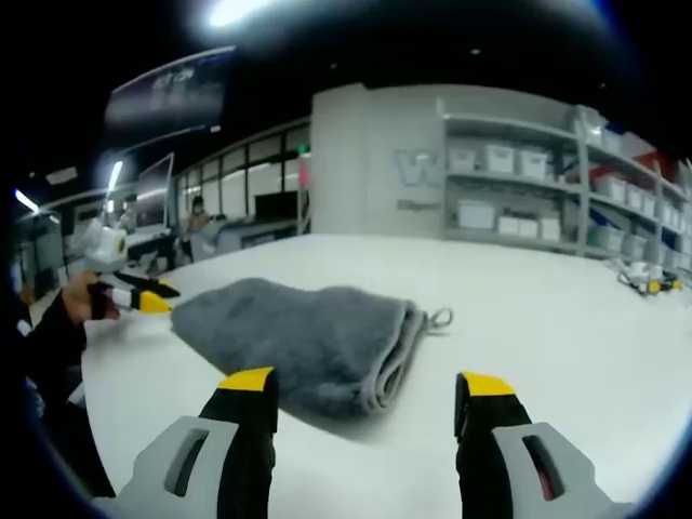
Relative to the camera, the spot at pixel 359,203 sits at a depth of 2.99m.
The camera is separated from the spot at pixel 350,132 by 2.73m.
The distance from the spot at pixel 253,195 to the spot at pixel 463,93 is 4.37m.
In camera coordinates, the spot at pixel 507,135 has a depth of 1.87m.
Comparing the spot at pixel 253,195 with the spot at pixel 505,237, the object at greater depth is the spot at pixel 253,195.
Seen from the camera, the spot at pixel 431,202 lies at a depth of 2.72m.
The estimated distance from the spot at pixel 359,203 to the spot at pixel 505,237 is 1.88m.
